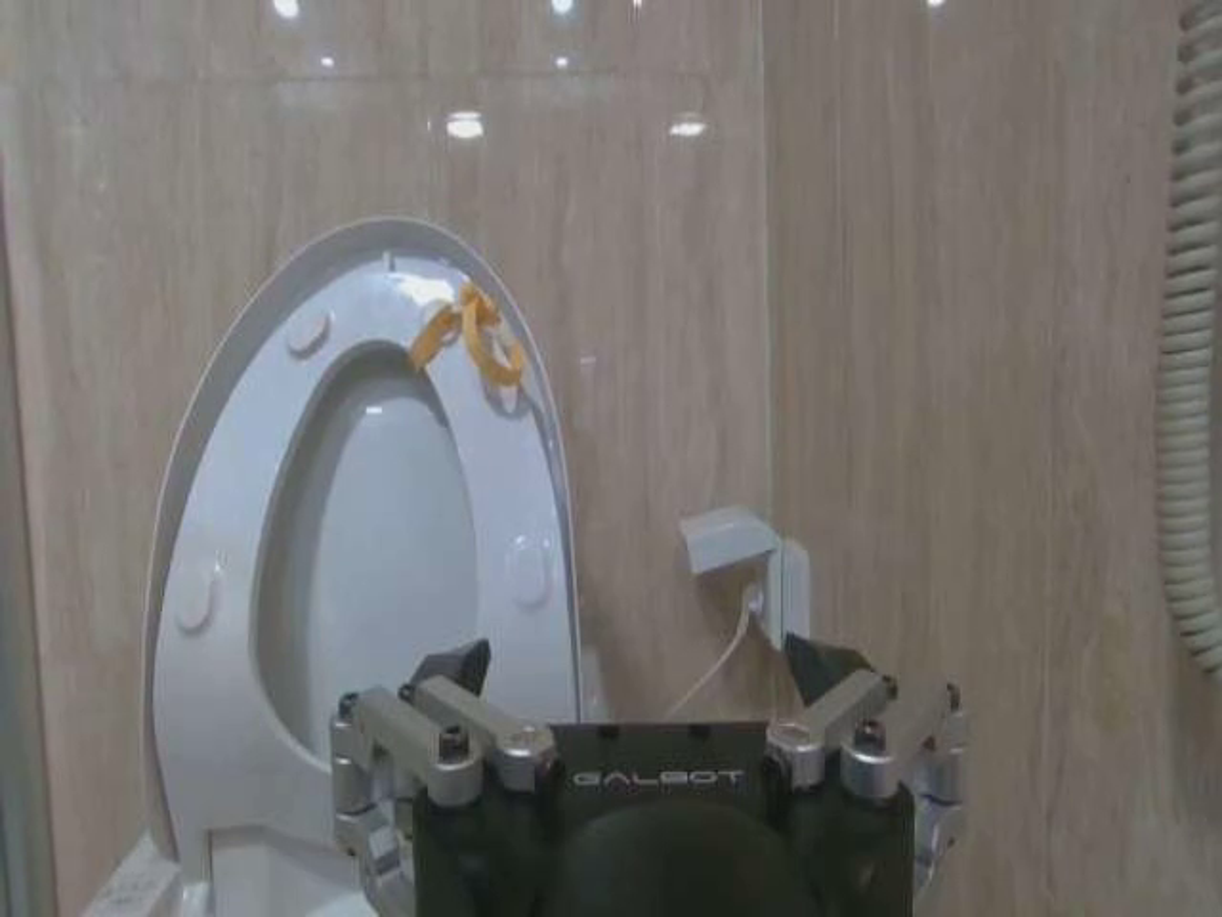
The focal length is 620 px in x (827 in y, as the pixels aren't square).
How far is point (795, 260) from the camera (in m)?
0.807
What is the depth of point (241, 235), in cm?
86.0
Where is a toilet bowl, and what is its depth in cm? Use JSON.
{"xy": [363, 514], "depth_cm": 62.3}
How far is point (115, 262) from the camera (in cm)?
85.4
